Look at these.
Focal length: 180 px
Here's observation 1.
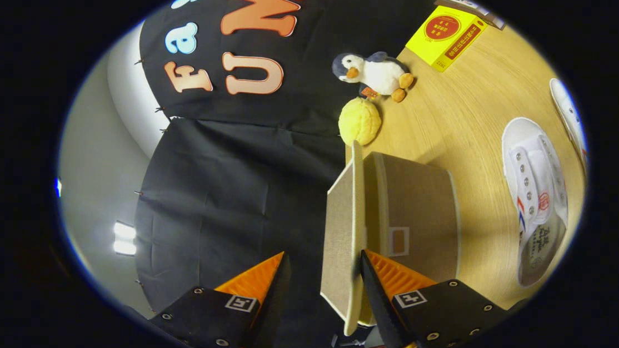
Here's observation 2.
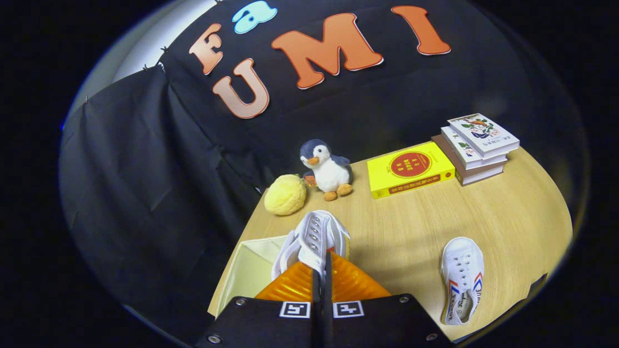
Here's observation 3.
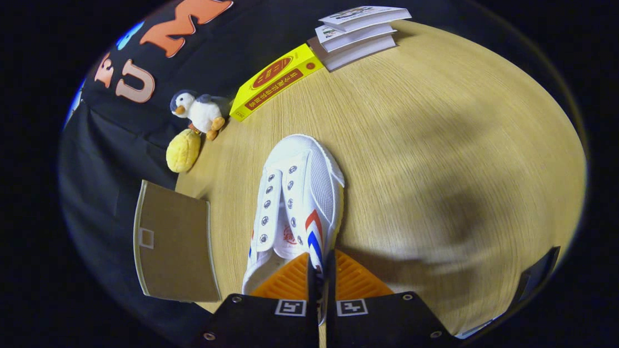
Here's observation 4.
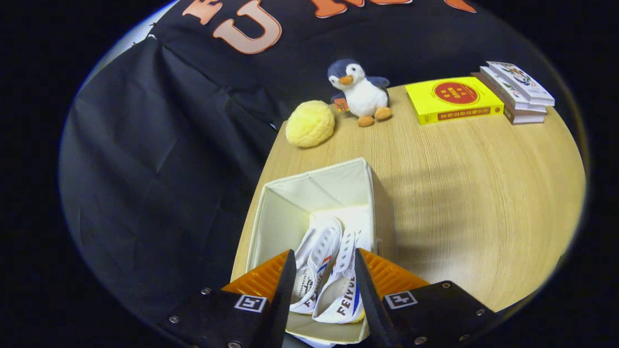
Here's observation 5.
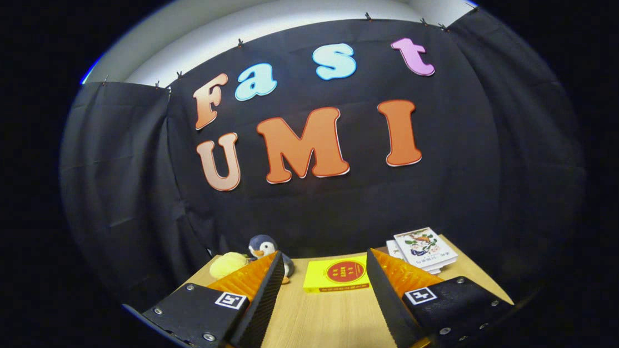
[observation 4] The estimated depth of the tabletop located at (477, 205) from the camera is 22 cm.
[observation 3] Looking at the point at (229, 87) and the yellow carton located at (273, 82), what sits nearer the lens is the yellow carton located at (273, 82).
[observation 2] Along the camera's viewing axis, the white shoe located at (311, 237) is 15 cm out.
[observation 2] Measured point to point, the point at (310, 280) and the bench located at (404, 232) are 37 cm apart.
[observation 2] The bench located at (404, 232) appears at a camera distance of 37 cm.
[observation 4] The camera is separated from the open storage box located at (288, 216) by 35 cm.
